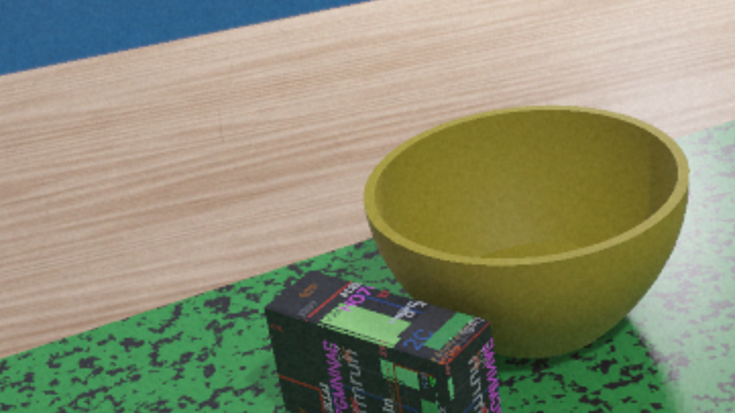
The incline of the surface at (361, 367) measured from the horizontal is 90°.
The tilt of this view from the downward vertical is 61°.
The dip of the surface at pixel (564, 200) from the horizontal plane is 59°.
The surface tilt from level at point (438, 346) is 1°.
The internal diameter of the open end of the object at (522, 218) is 9.6 centimetres.
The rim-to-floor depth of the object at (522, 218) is 4.3 centimetres.
